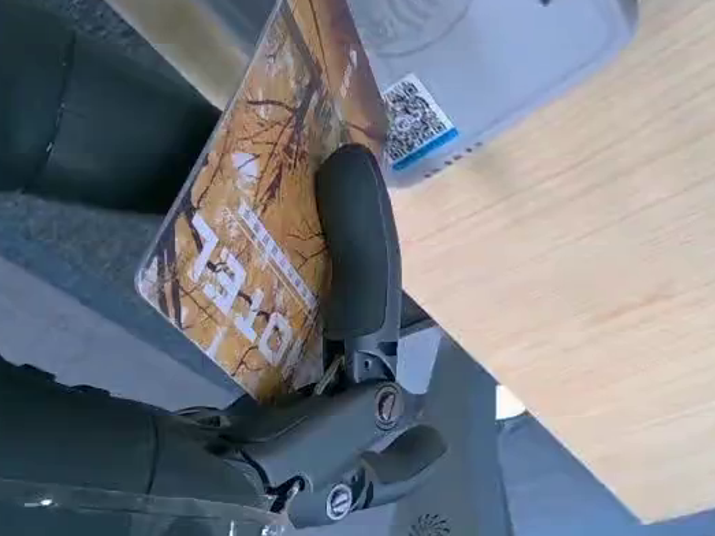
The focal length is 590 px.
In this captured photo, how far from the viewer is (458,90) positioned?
17.3 centimetres

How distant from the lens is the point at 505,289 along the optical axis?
11.30 inches

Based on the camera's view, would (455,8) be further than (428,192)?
No

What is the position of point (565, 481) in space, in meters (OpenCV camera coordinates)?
(0.774, 0.800, 2.191)

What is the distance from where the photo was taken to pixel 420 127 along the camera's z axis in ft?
0.59

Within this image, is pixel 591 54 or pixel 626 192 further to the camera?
pixel 626 192

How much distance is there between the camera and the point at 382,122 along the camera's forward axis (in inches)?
6.64

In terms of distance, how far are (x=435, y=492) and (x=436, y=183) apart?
1.13m

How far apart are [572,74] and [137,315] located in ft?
4.72

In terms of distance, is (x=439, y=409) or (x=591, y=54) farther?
(x=439, y=409)

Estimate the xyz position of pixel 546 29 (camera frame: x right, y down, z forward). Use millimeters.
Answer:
(50, -63, 159)

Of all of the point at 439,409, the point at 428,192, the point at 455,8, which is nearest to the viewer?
the point at 455,8

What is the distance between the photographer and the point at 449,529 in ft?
3.84

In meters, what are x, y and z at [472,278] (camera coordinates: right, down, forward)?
(0.054, 0.005, 0.279)

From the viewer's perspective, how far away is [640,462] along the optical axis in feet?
1.41

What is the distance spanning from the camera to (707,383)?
0.36 meters

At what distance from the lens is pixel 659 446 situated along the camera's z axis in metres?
0.41

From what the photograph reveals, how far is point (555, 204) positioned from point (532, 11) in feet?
0.35

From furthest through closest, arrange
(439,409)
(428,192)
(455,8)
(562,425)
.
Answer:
(439,409), (562,425), (428,192), (455,8)

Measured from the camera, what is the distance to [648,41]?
0.19 metres

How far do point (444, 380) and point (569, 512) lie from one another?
4.592ft

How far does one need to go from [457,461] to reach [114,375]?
3.222 feet

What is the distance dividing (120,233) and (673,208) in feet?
3.94
